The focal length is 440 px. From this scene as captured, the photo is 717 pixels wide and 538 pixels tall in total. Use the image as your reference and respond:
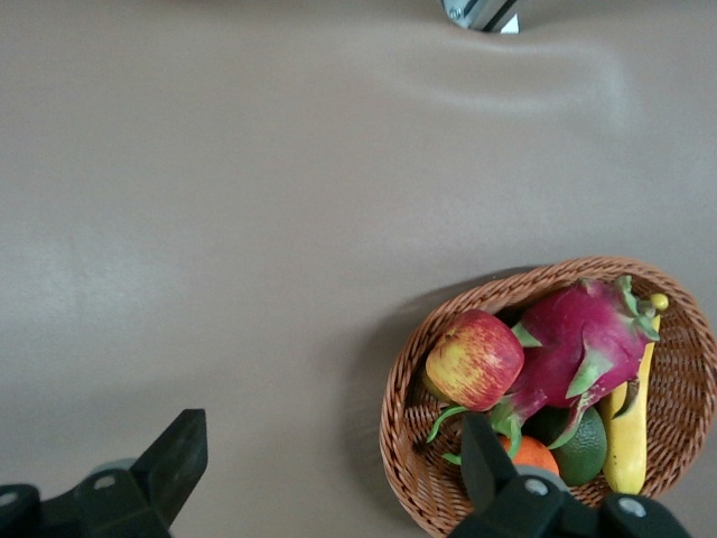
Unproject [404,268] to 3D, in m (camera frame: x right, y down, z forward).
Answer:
(0.043, -0.005, 0.433)

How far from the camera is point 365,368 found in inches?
16.78

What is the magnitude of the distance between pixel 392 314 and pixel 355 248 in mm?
75

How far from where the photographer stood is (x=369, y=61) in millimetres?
428

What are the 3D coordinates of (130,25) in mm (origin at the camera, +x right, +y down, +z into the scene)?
(-209, -225, 389)

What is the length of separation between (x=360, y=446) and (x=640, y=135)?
0.46m

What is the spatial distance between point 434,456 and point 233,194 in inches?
12.38

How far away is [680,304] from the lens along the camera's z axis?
1.353 ft

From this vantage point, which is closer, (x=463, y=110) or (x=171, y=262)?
(x=171, y=262)

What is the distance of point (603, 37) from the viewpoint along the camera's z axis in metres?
0.47

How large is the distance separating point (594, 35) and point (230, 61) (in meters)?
0.39

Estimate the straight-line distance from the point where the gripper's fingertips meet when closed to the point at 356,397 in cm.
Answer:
26.7

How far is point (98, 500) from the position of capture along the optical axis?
99 millimetres

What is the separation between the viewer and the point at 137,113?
0.39m

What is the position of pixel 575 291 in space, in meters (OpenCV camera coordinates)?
(0.185, 0.016, 0.374)

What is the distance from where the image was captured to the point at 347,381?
0.42 m

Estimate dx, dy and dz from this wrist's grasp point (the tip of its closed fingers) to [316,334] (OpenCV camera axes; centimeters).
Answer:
(-3.3, -0.4, 25.4)

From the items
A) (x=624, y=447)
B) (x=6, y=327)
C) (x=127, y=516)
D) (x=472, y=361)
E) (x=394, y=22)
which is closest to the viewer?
(x=127, y=516)

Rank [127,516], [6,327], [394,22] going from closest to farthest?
[127,516] < [6,327] < [394,22]

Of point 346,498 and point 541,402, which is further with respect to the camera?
point 346,498

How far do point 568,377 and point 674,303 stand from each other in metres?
0.16

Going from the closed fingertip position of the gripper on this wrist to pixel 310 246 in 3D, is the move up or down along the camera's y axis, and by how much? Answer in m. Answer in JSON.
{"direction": "up", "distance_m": 0.089}

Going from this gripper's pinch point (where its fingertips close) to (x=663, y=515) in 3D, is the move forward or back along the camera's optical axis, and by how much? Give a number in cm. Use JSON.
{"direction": "back", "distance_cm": 6.9}

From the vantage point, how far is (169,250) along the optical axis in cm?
39.4

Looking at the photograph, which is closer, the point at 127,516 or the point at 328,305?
the point at 127,516

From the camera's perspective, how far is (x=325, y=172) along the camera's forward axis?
420 millimetres

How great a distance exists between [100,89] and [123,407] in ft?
0.94
